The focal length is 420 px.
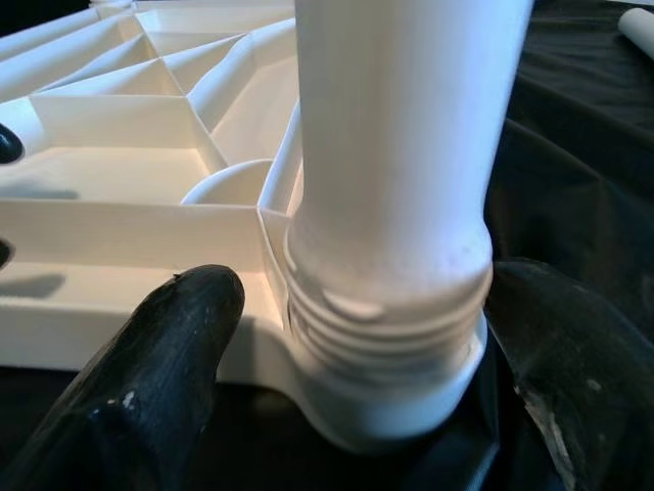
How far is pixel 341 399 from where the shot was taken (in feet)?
0.289

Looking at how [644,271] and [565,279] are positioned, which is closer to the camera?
[565,279]

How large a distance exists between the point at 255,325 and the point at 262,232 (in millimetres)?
33

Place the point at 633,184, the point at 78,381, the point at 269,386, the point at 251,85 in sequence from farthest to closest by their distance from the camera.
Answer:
the point at 251,85 > the point at 633,184 > the point at 269,386 > the point at 78,381

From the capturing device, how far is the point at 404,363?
0.264 ft

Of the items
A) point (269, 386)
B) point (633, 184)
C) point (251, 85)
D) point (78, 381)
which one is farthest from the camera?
point (251, 85)

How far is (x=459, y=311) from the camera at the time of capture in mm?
78

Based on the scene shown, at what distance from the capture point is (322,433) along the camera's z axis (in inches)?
4.13

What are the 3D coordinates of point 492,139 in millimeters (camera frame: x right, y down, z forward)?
(27, -16, 66)

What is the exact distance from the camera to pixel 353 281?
0.076 m

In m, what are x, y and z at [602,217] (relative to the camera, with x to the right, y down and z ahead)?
(0.120, -0.010, 0.178)

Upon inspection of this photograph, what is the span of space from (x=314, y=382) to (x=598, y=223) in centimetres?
15.0

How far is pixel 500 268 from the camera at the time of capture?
3.30 inches

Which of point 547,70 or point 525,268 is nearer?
point 525,268

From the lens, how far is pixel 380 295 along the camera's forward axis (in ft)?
0.247

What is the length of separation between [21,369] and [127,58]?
10.36 inches

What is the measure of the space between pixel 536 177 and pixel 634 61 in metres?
0.261

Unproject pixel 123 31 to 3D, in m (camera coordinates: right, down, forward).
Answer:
(-0.192, -0.197, 0.382)

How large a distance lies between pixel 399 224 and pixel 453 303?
1.9cm

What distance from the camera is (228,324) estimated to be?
0.082 metres

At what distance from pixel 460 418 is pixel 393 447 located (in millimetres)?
21

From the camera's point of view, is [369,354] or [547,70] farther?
[547,70]

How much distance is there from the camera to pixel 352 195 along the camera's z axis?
6.9 centimetres
